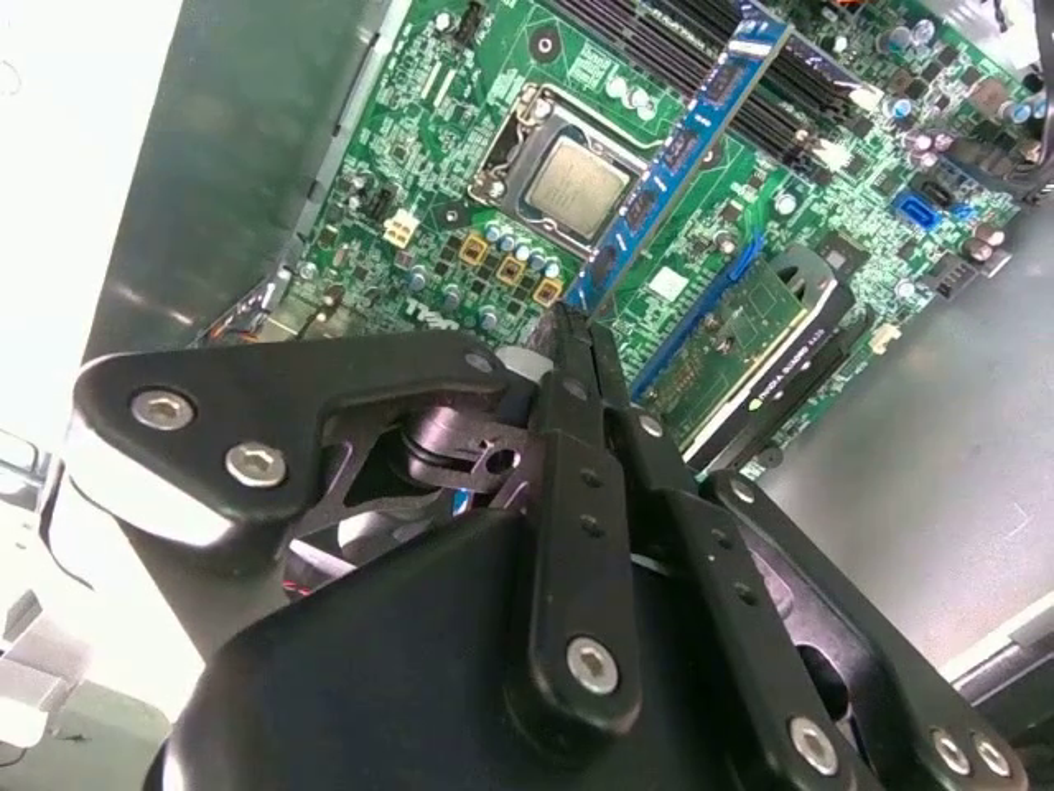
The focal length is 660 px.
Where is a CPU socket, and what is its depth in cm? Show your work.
Location: (557, 172)
Opposite edges: (529, 227), (593, 112)
Apparent size = sqrt((593 - 529)^2 + (227 - 112)^2) = 132 px
True size ≈ 5.1 cm
Depth = focal length * true size / apparent size = 660 * 5.1 / 132 = 25.5 cm
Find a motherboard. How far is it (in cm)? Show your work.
Location: (517, 122)
Opposite edges: (359, 107), (972, 284)
Apparent size = sqrt((972 - 359)^2 + (284 - 107)^2) = 638 px
True size ≈ 25.9 cm
Depth = focal length * true size / apparent size = 660 * 25.9 / 638 = 26.8 cm
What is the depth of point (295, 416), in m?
0.084
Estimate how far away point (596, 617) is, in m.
0.071
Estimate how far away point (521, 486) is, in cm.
10.0
